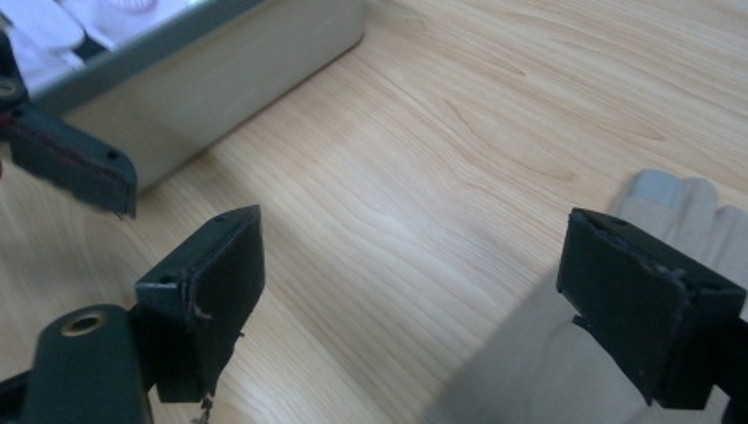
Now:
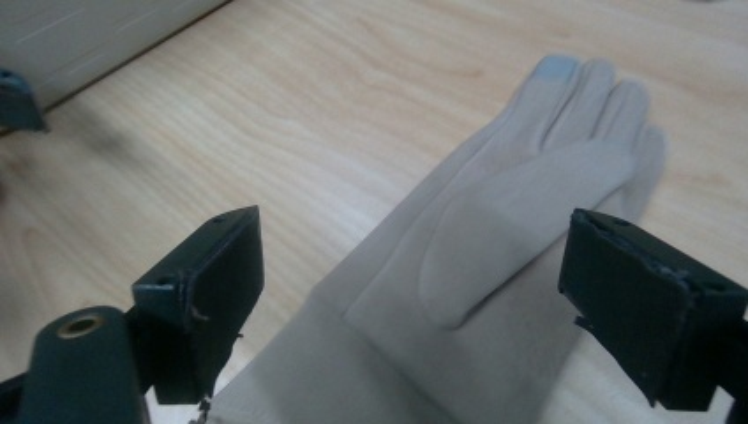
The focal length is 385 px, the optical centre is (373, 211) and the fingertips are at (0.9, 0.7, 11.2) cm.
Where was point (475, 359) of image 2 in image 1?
out of view
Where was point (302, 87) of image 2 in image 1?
[396, 178]
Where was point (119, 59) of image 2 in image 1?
[220, 132]
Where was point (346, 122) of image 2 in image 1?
[442, 223]
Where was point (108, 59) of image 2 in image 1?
[212, 134]
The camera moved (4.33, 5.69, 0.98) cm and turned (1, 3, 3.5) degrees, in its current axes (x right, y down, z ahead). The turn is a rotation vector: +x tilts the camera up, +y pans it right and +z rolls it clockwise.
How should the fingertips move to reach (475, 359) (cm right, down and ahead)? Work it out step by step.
In image 1: out of view, so can't triangulate
Depth by eye: about 13.3 cm
Right of the camera = (x - centre x) * depth / focal length = (475 - 373) * 13.3 / 385 = 3.5 cm
Down from the camera = (y - centre y) * depth / focal length = (359 - 211) * 13.3 / 385 = 5.1 cm
From the fingertips = (right, down, depth) - fingertips = (3.5, 5.1, 13.3) - (0.9, 0.7, 11.2) = (2.6, 4.4, 2.1) cm
Between the fingers? no
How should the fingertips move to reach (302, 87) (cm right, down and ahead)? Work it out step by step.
In image 1: (396, 178)
Lens distortion: small
With the camera's turn undone = (396, 178) rotated by (-1, -3, -3.5) degrees = (374, 184)
Parallax in y = 184 - 87 = 97 px
Pixels from centre = 184 - 211 = -27 px
Depth = (focal length * move down - pixels from centre * move ahead) / parallax = (385 * 5.69 - (-27) * 0.98) / 97 = (2190.65 - (-26.46)) / 97 = 2217.11 / 97 = 22.9 cm
Right of the camera = (x - centre x) * depth / focal length = (302 - 373) * 22.9 / 385 = -4.2 cm
Down from the camera = (y - centre y) * depth / focal length = (87 - 211) * 22.9 / 385 = -7.4 cm
From the fingertips = (right, down, depth) - fingertips = (-4.2, -7.4, 22.9) - (0.9, 0.7, 11.2) = (-5.1, -8.1, 11.7) cm
Between the fingers? no
